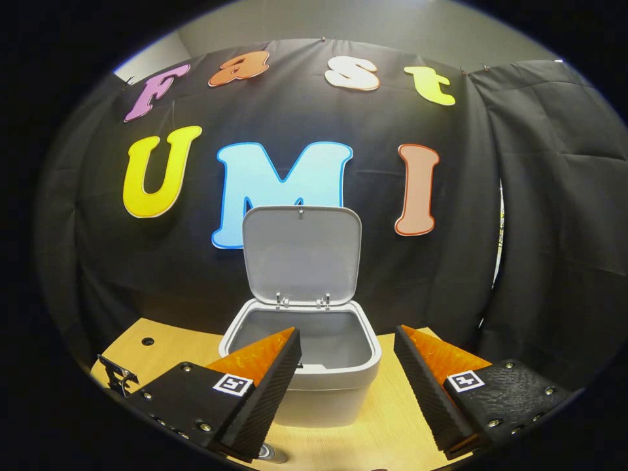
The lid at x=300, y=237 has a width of 199 mm.
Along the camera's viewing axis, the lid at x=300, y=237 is 337 mm out.
